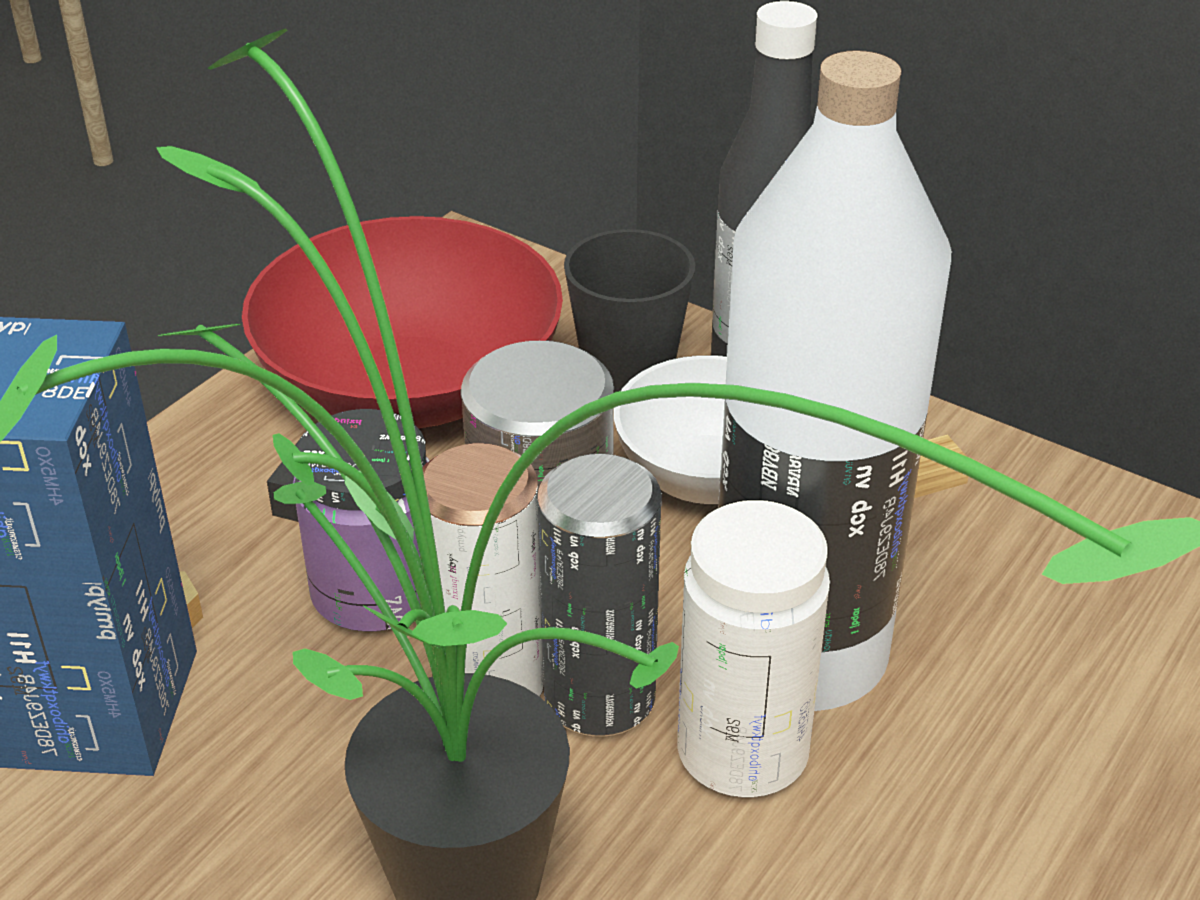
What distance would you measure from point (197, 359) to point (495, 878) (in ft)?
0.92

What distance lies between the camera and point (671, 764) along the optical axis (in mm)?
779

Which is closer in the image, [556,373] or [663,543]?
[556,373]

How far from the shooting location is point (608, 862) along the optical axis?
0.74 meters

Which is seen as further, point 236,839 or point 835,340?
point 236,839

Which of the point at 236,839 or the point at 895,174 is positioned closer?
the point at 895,174

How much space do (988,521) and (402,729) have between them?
369mm

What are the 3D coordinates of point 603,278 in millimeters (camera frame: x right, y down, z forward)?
(2, -101, 993)

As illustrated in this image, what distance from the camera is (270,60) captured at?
1.775 ft

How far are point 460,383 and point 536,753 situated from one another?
35.9 centimetres

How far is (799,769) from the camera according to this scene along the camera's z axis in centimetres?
76.3

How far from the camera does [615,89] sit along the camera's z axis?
8.795 ft

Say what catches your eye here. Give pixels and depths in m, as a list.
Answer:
- can [599,588]: 0.726 m
- bottle [842,342]: 0.667 m

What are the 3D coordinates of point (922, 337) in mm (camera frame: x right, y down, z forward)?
(130, -45, 681)

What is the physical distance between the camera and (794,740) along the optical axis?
0.74 metres

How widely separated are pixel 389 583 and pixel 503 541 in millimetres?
117

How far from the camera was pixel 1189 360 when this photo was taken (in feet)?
3.83

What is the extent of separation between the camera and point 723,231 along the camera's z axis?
92.6 centimetres
